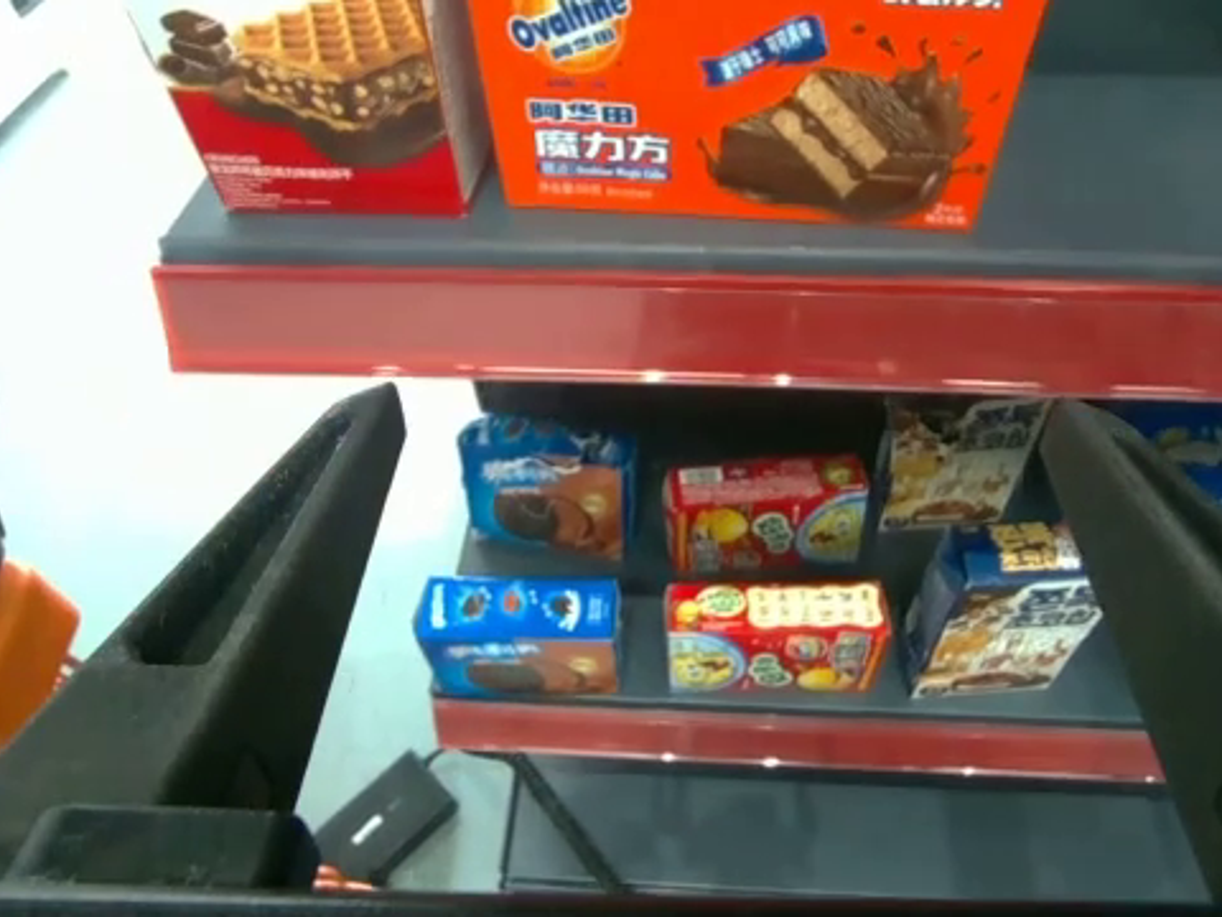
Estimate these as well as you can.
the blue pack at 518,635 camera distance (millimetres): 486
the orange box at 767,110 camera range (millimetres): 245
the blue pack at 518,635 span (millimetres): 118
